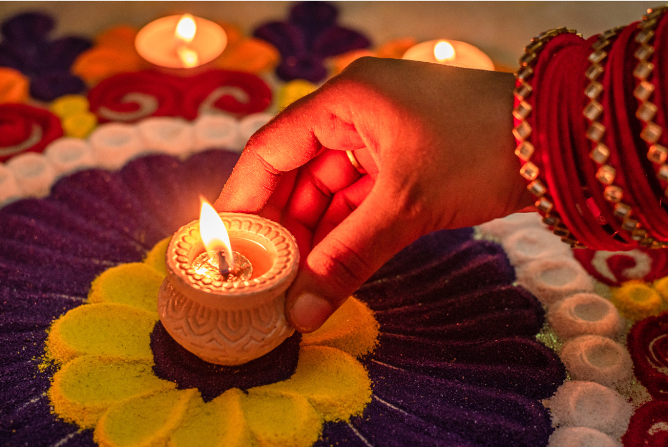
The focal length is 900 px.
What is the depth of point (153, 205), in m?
0.384
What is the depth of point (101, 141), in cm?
40.4
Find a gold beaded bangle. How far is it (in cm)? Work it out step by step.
Location: (526, 130)
Edges: (532, 39), (566, 243)
Size in pixels = √((566 − 532)² + (243 − 39)²) = 207 px
Actual size ≈ 6.6 cm
Depth = focal length × actual size / size in pixels = 900 × 6.6 / 207 = 28.7 cm
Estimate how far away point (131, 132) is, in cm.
41.0
